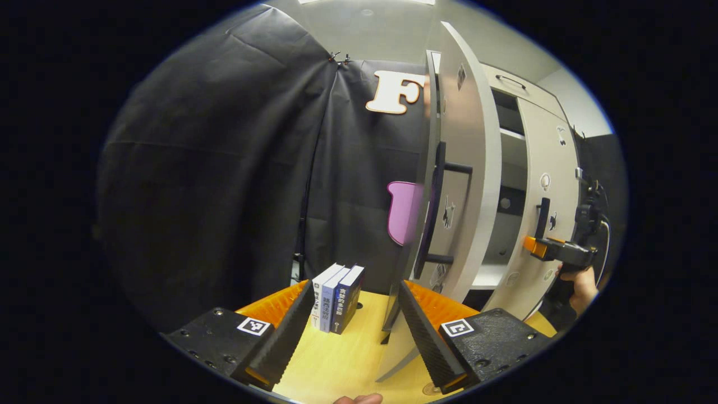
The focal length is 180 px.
Looking at this photo, what's the depth of pixel (325, 85)? Answer in a sentence. The camera sees pixel (325, 85) at a depth of 636 mm.
Pixel (308, 263) is how far from the camera? Answer in a sentence. As far as I can tell, pixel (308, 263) is 744 mm from the camera.
Depth order question: does pixel (435, 259) come after pixel (307, 250) going away from the camera? Answer yes or no. no
